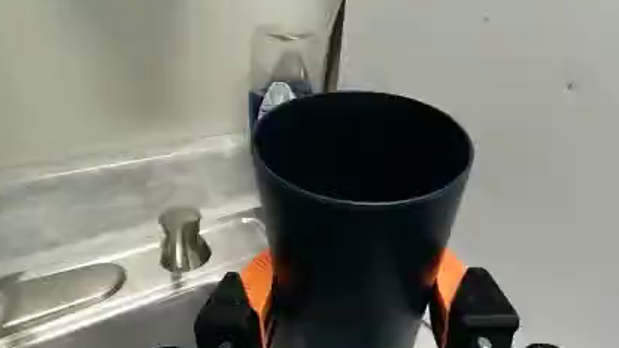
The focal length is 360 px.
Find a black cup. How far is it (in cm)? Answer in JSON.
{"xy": [361, 169], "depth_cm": 17.8}
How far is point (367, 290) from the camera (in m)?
0.126
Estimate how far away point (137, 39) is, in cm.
37.5
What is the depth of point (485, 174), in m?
0.313
